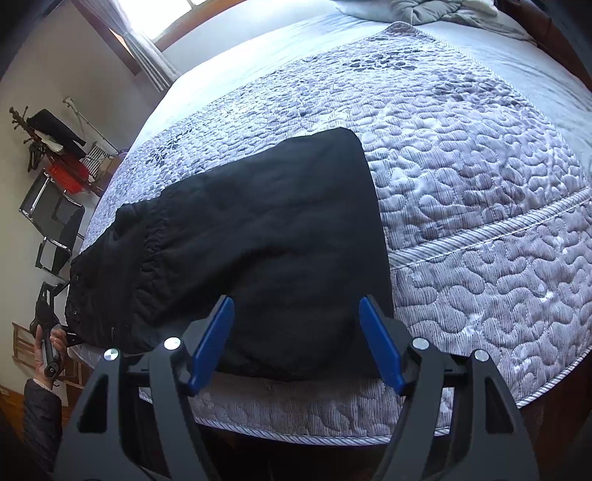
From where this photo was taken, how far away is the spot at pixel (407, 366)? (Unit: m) It's roughly 0.067 m from the lens.
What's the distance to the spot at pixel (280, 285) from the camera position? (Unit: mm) Close to 153 mm.
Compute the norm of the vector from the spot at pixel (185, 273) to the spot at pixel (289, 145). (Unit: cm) 15.5 cm
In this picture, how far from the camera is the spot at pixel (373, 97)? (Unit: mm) Somewhere near 277 mm.
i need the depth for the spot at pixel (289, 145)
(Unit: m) Roughly 0.206 m.
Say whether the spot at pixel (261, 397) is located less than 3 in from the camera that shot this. No
